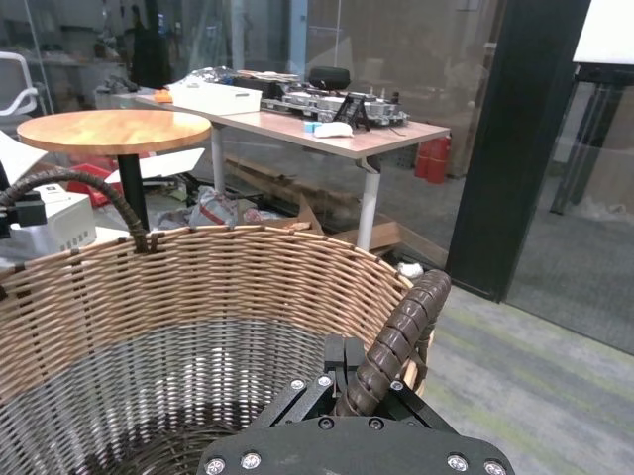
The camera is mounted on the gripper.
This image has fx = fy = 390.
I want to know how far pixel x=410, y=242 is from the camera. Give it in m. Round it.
2.01 m.

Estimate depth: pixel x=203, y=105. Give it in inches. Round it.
67 in.

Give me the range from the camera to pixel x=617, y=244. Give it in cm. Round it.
145 cm.

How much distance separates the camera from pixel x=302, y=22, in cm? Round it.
207 cm.

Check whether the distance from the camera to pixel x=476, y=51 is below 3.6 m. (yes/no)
Yes.

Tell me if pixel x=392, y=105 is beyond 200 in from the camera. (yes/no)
No.

